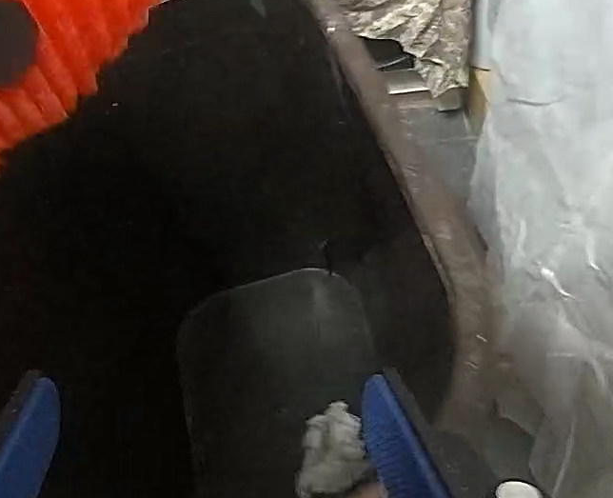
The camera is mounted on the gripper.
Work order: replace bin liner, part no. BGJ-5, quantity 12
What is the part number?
The part number is BGJ-5.
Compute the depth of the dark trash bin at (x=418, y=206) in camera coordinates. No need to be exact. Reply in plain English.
The depth of the dark trash bin at (x=418, y=206) is 213 millimeters.
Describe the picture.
A gripper with blue-padded fingers is over a dark, deep container, with a crumpled whitish piece near one finger, something ridged and orange-red at the upper left, and translucent plastic sheeting on the right.
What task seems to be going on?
The gripper seems to be dropping a crumpled whitish piece into a dark bin, or picking it out.
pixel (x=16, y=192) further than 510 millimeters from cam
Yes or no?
no
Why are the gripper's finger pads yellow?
The finger pads are blue, not yellow.
